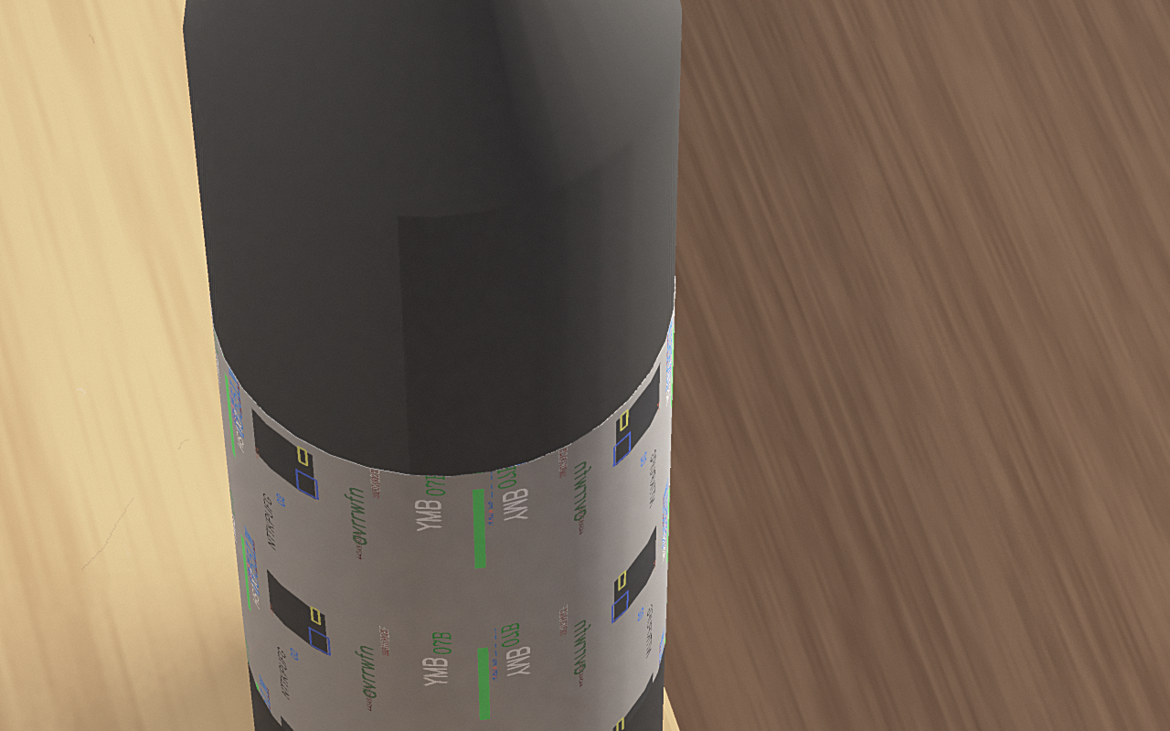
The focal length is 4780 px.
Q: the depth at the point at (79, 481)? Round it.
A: 107 centimetres
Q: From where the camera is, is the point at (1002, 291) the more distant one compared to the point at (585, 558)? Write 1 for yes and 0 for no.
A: 1
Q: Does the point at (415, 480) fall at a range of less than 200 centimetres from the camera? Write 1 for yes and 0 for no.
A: 1
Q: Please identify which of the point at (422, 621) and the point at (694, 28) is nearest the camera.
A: the point at (422, 621)
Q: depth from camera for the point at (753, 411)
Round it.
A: 208 centimetres
